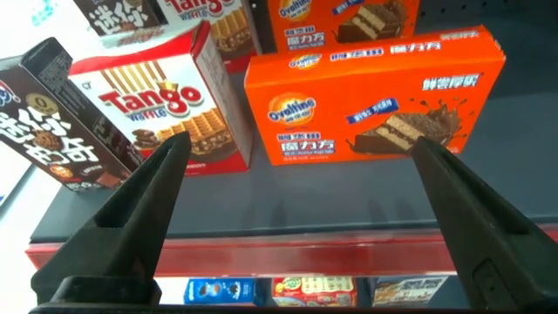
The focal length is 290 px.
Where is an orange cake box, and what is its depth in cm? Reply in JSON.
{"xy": [347, 103], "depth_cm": 21.3}
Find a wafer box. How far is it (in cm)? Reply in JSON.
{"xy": [153, 81], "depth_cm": 19.8}
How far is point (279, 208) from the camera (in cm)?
25.3
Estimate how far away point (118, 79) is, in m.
0.198
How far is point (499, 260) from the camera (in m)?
0.075
